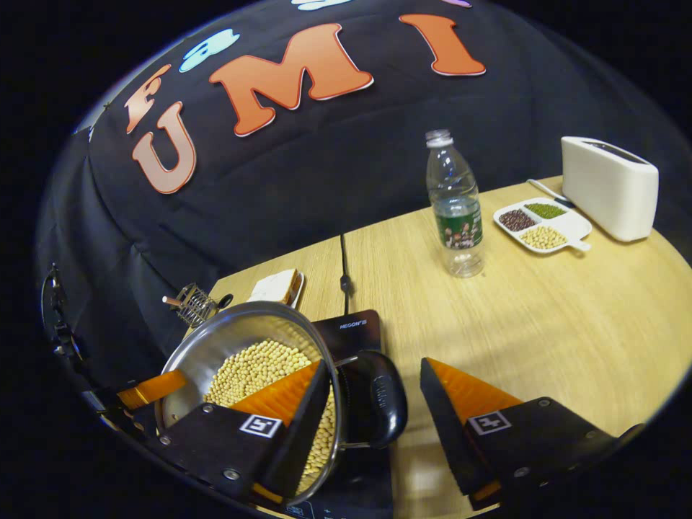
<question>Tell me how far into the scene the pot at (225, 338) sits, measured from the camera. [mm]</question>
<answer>235</answer>
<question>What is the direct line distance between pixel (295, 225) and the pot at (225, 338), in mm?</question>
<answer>427</answer>
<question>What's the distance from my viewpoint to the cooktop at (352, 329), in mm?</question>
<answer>245</answer>
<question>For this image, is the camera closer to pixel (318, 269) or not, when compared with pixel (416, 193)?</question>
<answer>yes</answer>
